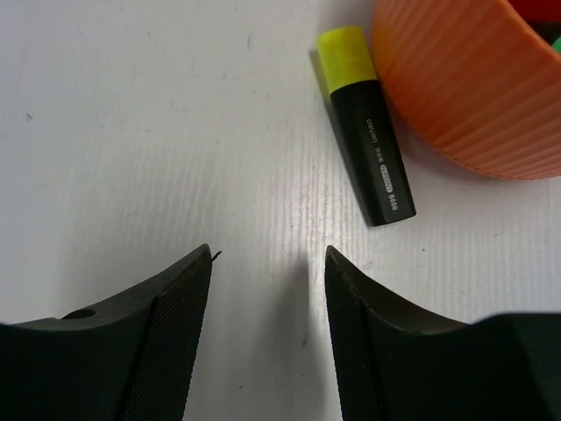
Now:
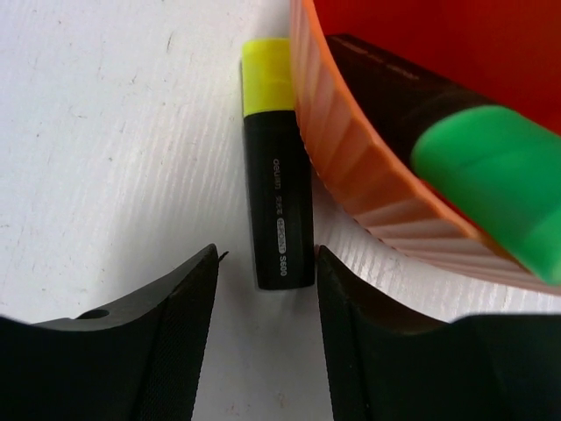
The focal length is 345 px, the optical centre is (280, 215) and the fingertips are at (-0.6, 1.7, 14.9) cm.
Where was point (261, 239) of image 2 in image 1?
[369, 185]
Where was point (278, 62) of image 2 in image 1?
[351, 45]
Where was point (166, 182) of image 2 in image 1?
[270, 155]
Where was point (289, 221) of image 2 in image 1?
[390, 167]
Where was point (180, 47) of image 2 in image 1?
[258, 45]
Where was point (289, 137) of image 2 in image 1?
[370, 102]
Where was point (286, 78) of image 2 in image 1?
[359, 56]
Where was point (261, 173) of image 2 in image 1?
[358, 132]
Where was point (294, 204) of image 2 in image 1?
[390, 154]
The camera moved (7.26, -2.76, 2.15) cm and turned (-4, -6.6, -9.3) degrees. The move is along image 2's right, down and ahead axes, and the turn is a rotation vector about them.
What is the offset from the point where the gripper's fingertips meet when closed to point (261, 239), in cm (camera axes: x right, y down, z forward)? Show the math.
In image 1: (369, 185)
Lens distortion: small
Corrected for the turn = (369, 185) rotated by (4, 6.6, 9.3) degrees = (419, 178)
Disparity in x = 419 - 261 = 158 px
Pixels from centre = 419 - 280 = 139 px
Depth = (focal length · move right - pixels from centre · move ahead) / disparity = (345 · 7.26 - 139 · 2.15) / 158 = (2504.7 - 298.85) / 158 = 2205.85 / 158 = 14.0 cm
Right of the camera = (x - centre x) · depth / focal length = (261 - 280) · 14.0 / 345 = -0.8 cm
Down from the camera = (y - centre y) · depth / focal length = (239 - 215) · 14.0 / 345 = 1.0 cm
Offset = (right, down, depth) - fingertips = (-0.8, 1.0, 14.0) - (-0.6, 1.7, 14.9) = (-0.2, -0.7, -0.9) cm
Between the fingers? maybe
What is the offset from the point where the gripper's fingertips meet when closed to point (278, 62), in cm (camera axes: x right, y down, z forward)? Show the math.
In image 1: (351, 45)
Lens distortion: small
Corrected for the turn = (351, 45) rotated by (4, 6.6, 9.3) degrees = (428, 25)
Disparity in x = 428 - 278 = 150 px
Pixels from centre = 428 - 280 = 148 px
Depth = (focal length · move right - pixels from centre · move ahead) / disparity = (345 · 7.26 - 148 · 2.15) / 150 = (2504.7 - 318.2) / 150 = 2186.5 / 150 = 14.6 cm
Right of the camera = (x - centre x) · depth / focal length = (278 - 280) · 14.6 / 345 = -0.1 cm
Down from the camera = (y - centre y) · depth / focal length = (62 - 215) · 14.6 / 345 = -6.5 cm
Offset = (right, down, depth) - fingertips = (-0.1, -6.5, 14.6) - (-0.6, 1.7, 14.9) = (0.5, -8.2, -0.3) cm
Between the fingers? no
